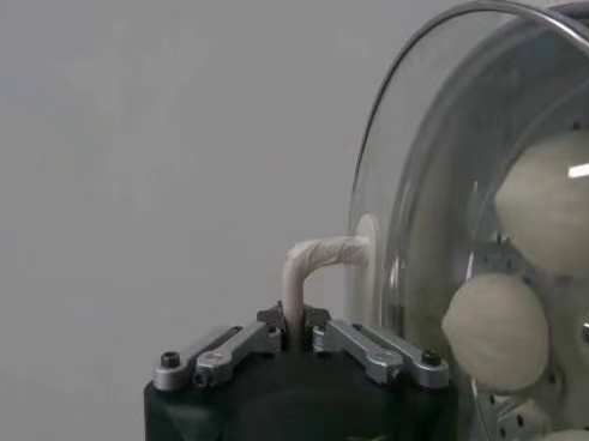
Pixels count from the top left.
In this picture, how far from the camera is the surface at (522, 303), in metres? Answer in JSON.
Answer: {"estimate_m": 0.263}
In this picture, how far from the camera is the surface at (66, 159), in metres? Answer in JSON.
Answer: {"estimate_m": 0.503}
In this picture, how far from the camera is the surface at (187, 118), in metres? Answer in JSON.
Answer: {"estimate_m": 0.523}
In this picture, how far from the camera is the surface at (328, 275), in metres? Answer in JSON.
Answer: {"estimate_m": 0.528}
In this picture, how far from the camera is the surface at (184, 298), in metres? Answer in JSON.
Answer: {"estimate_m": 0.496}
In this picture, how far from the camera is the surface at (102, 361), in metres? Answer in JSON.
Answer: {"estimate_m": 0.474}
